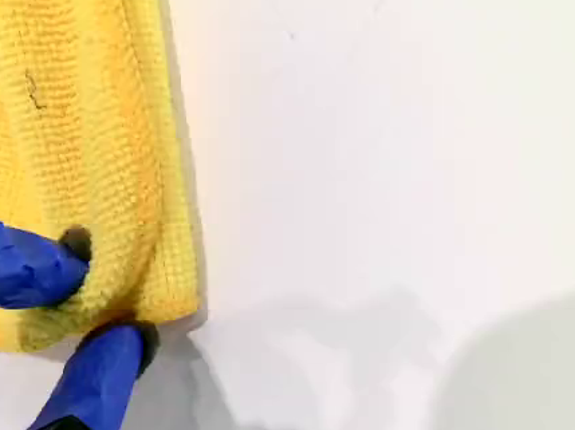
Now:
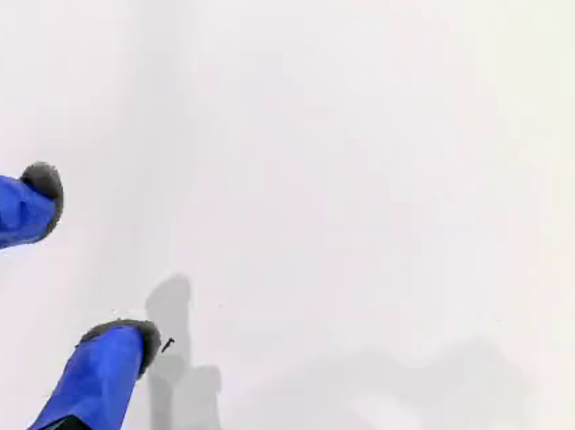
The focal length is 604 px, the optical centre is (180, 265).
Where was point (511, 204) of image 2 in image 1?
out of view
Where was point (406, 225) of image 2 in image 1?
[495, 307]
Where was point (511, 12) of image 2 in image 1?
[552, 49]
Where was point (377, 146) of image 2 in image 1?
[427, 221]
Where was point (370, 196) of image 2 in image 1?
[436, 278]
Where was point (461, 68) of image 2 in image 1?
[508, 121]
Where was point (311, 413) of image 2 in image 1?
out of view
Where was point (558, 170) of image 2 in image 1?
out of view
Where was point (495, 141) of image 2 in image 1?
out of view
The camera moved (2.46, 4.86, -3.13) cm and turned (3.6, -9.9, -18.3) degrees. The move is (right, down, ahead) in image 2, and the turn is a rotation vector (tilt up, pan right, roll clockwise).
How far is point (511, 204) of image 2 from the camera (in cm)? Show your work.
Same point in image 1: out of view, so can't triangulate
Depth: about 12.6 cm
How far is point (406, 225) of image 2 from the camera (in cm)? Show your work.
Same point in image 1: (495, 307)
Lens distortion: small
Without the rotation = (495, 307) rotated by (-3.6, 9.9, 18.3) degrees = (605, 479)
Disparity in y = 479 - 225 = 254 px
Pixels from centre = 479 - 265 = 214 px
Depth = (focal length * move down - pixels from centre * move ahead) / disparity = (604 * 4.86 - 214 * (-3.13)) / 254 = (2935.44 - (-669.82)) / 254 = 3605.26 / 254 = 14.2 cm
